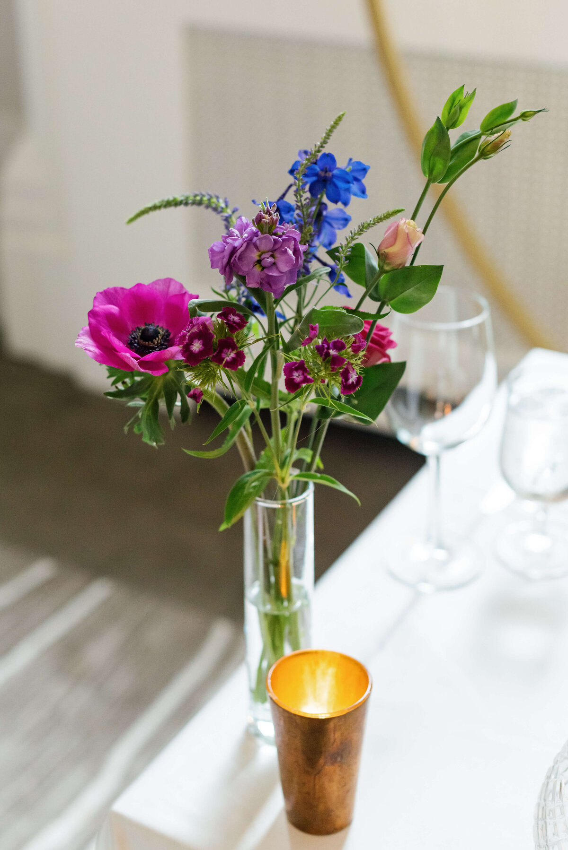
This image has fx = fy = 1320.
From where the camera sits, does the copper metal cup lie nearer than the wine glass located at <440, 418>?
Yes.
What's the camera's distance to the floral arrangement?
Around 29.3 inches.
I want to know how far the spot at <525, 525> is from the camera.
Around 42.0 inches.
Which object has the greater depth, the spot at <237, 264> or the glass bud vase located at <275, 593>?
The glass bud vase located at <275, 593>.
